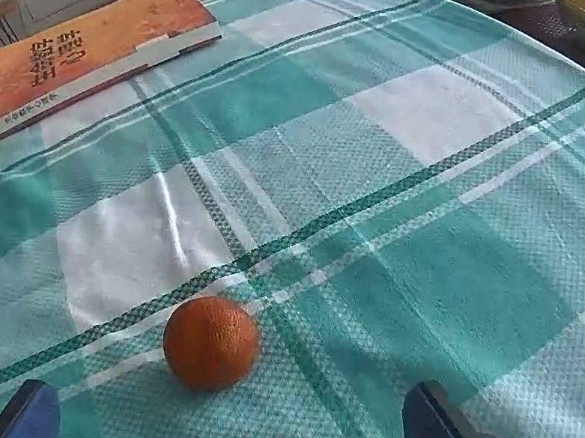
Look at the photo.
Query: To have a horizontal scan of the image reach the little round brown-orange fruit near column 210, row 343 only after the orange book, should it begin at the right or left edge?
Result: Left
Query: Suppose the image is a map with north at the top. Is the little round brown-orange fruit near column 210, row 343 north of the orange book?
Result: No
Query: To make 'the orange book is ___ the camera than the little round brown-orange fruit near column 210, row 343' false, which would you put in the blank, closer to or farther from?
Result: Closer to
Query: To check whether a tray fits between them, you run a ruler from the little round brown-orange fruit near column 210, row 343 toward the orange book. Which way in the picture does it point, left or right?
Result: Left
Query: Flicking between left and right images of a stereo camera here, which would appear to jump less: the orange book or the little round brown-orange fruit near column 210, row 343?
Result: The orange book
